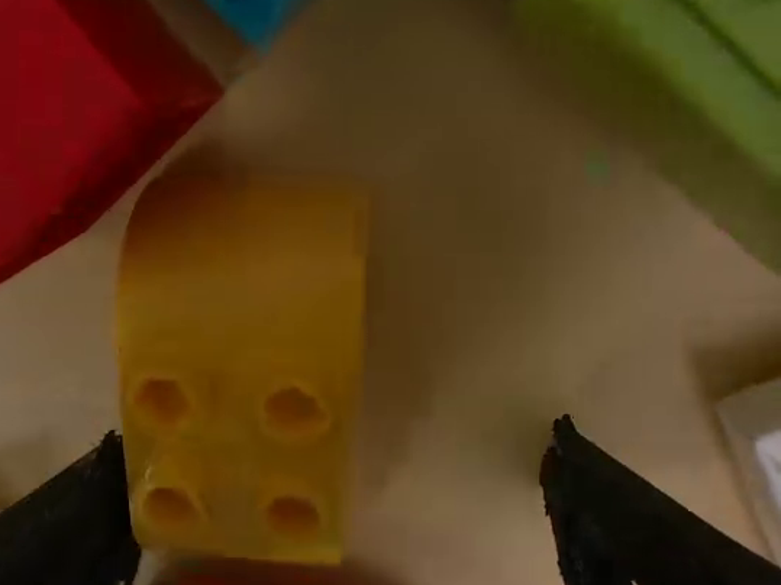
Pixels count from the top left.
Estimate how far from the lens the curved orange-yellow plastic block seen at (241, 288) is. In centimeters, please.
I'd say 7.2 cm.
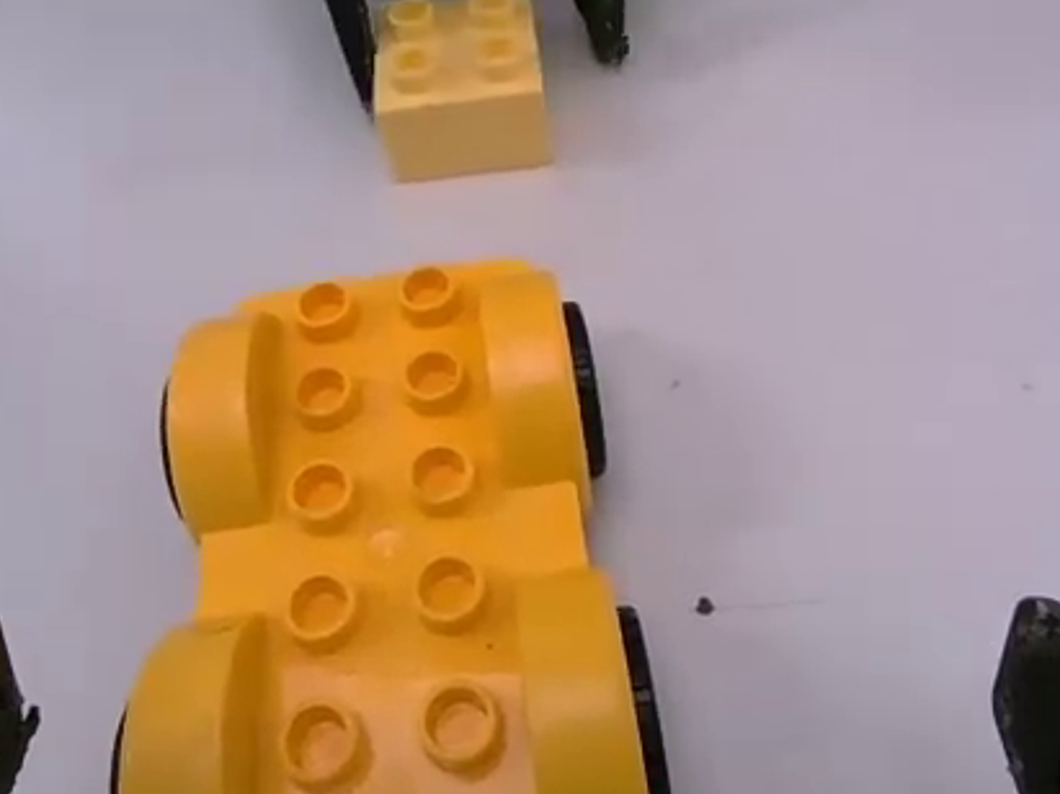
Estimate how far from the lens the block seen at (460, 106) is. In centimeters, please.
I'd say 18.9 cm.
